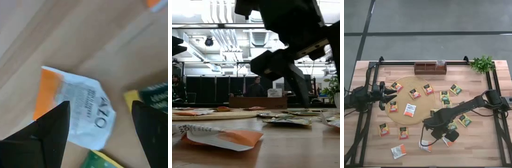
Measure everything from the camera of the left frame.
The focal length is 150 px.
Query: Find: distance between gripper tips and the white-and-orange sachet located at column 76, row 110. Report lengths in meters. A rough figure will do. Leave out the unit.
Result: 0.04
